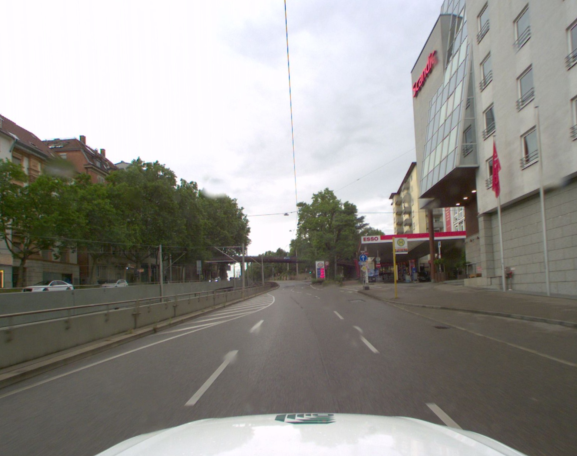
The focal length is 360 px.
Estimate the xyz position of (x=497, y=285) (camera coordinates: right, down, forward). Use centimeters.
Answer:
(1157, 315, 1924)

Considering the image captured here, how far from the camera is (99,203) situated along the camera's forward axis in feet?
139

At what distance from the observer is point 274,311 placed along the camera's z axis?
1639 cm

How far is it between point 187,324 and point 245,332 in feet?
11.1

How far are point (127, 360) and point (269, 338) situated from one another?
344cm

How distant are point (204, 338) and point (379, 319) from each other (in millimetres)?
6203

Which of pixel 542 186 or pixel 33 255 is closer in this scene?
pixel 542 186

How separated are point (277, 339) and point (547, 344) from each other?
5.93 m

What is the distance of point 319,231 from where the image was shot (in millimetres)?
46447

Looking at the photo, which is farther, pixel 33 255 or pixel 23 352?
pixel 33 255

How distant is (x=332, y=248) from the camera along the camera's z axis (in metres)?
48.5

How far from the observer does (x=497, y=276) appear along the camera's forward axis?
19.3 metres

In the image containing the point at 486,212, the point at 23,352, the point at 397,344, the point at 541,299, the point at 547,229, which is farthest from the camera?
the point at 486,212

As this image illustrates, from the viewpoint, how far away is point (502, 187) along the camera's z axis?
751 inches

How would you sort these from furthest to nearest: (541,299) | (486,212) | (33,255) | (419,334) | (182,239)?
1. (182,239)
2. (33,255)
3. (486,212)
4. (541,299)
5. (419,334)

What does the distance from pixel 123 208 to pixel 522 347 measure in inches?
1922

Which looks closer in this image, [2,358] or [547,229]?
[2,358]

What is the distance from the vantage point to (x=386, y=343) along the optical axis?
310 inches

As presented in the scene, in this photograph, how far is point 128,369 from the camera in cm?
607

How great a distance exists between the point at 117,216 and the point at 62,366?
143 ft

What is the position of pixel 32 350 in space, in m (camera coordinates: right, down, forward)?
(-4.75, 2.26, 6.60)

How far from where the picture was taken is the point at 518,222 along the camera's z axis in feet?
60.0

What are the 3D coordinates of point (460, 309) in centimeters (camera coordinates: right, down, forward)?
(672, 315, 1352)
